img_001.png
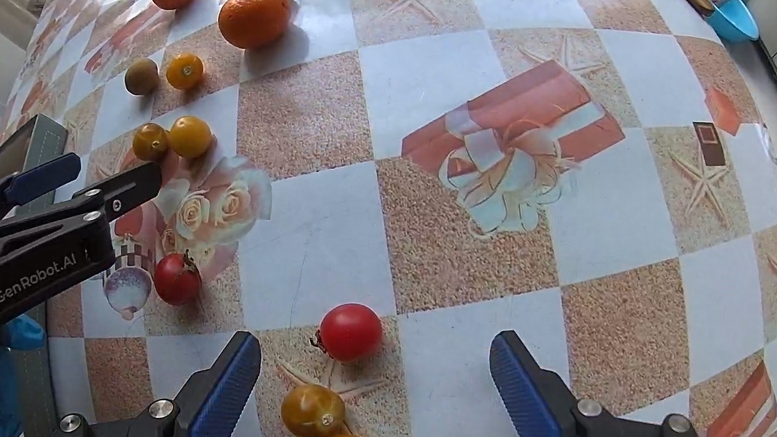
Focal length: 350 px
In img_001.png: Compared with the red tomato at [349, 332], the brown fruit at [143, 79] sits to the left in the photo.
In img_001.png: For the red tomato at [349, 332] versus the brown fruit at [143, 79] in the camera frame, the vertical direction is down.
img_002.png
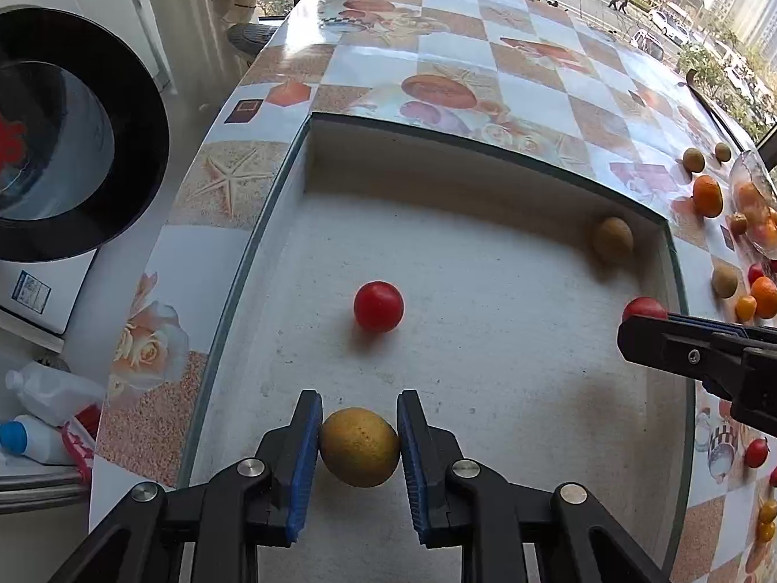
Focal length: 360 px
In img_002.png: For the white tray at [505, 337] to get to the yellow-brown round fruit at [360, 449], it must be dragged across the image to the left.
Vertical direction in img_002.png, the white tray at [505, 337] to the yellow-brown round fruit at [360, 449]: down.
